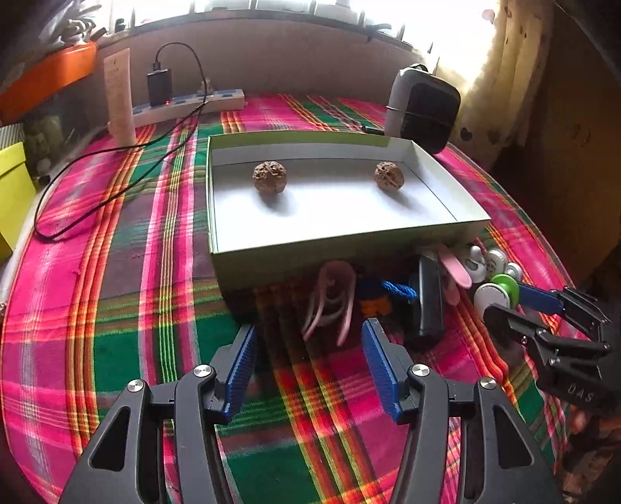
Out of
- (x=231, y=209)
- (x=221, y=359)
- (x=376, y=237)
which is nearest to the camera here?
(x=221, y=359)

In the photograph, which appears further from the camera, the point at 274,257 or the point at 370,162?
the point at 370,162

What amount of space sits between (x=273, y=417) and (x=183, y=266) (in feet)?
0.350

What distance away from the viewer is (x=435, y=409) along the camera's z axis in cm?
5.5

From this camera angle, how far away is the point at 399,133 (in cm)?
29.3

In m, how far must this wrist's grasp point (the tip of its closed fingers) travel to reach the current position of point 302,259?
0.037

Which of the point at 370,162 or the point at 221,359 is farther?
the point at 370,162

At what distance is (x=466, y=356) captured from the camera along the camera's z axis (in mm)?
131

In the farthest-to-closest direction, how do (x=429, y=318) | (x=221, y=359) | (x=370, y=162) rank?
(x=370, y=162) > (x=429, y=318) > (x=221, y=359)

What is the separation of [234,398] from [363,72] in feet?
2.292

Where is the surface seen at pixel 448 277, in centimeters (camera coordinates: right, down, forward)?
(9.8, 1.0, 14.9)

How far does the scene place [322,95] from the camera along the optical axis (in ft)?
1.585

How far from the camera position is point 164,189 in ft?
0.606

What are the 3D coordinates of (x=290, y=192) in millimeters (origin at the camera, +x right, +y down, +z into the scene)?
(-18, -60, 199)

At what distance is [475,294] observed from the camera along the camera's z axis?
0.153 metres

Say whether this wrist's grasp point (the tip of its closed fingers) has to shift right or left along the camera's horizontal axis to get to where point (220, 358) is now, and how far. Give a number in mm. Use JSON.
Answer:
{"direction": "left", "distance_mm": 35}

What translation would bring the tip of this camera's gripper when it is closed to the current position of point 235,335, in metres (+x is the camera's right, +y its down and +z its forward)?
(-0.041, 0.005, -0.009)

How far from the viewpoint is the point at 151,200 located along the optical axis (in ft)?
0.569

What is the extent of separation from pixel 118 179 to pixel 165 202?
0.303 feet

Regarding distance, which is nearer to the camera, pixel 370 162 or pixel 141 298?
pixel 141 298

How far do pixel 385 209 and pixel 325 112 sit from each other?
0.949 feet

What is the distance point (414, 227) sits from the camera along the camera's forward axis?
5.67 inches

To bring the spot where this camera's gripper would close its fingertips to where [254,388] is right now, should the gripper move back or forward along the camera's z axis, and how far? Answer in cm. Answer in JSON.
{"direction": "back", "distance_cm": 2.4}

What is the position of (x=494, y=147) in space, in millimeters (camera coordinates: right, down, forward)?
(703, -442, 630)

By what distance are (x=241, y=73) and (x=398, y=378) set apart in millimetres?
590

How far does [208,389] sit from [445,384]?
0.270 ft

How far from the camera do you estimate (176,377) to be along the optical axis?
0.100 meters
